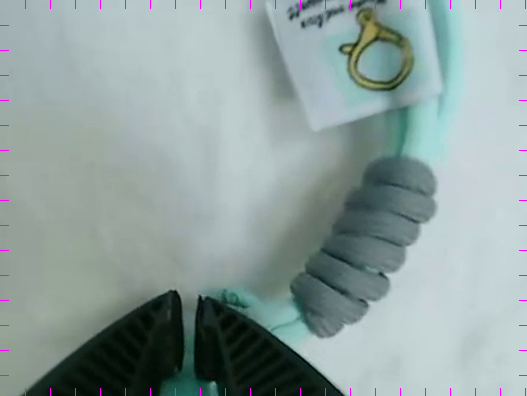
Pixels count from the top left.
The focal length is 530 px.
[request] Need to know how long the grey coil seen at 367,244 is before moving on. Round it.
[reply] 2 inches
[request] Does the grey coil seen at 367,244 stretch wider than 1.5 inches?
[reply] no
